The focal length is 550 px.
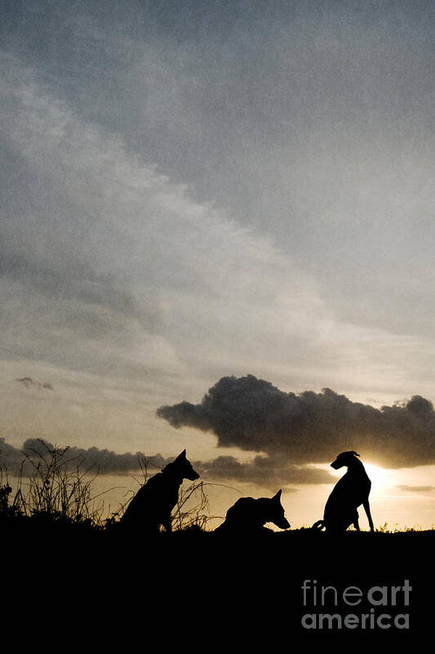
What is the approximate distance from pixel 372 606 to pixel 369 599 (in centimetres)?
20

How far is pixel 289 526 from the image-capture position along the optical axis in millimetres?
14734

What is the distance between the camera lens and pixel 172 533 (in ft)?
35.3

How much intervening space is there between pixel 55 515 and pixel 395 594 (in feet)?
20.6

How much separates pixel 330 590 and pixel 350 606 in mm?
452

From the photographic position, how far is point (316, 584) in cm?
834

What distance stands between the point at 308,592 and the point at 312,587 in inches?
7.3

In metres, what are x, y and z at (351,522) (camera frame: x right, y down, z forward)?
(3.31, 4.84, 13.56)

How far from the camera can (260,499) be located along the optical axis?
47.5ft

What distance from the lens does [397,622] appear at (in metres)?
7.41

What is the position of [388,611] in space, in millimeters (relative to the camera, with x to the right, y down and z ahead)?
(2403, 3996, 7723)

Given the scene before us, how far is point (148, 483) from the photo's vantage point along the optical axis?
1166cm

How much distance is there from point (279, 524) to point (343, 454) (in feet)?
8.34

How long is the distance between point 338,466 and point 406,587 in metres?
6.09

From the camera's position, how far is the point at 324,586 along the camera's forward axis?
8.30 m

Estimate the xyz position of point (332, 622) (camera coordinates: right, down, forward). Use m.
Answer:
(1.54, 3.94, 7.31)

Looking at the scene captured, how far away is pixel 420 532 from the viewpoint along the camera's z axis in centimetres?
1319

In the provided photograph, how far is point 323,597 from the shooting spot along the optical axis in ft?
26.1
